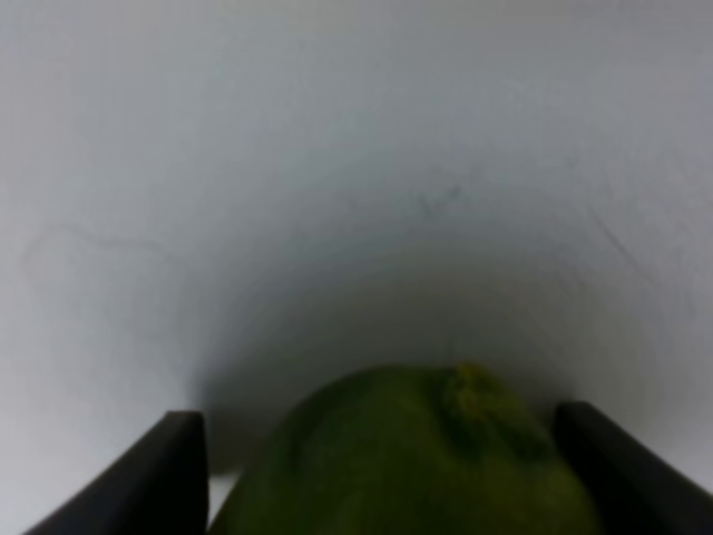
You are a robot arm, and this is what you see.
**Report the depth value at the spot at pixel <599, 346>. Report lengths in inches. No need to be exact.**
5 inches

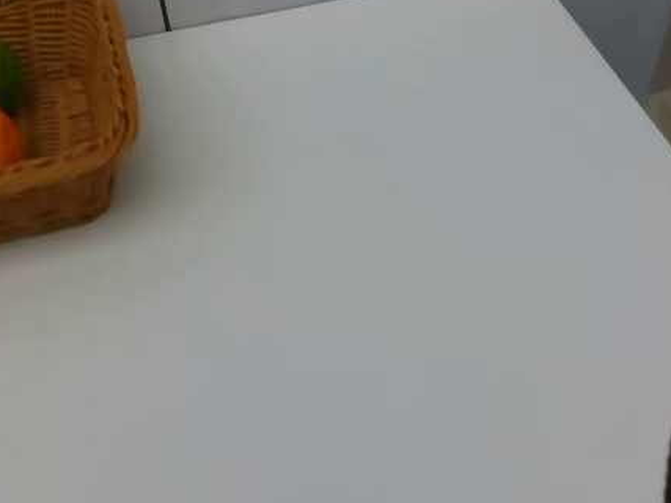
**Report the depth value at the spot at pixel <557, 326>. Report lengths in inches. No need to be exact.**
18 inches

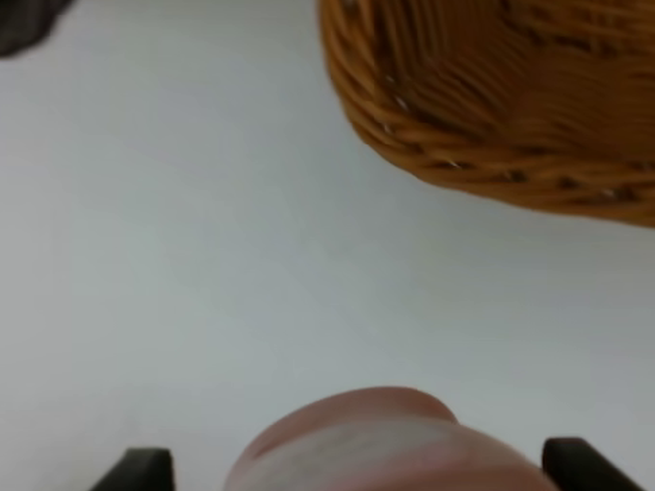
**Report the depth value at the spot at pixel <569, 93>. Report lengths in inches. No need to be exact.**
9 inches

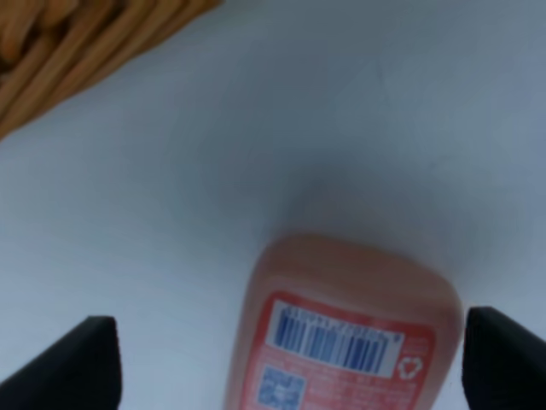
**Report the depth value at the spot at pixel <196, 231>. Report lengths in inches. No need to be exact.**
6 inches

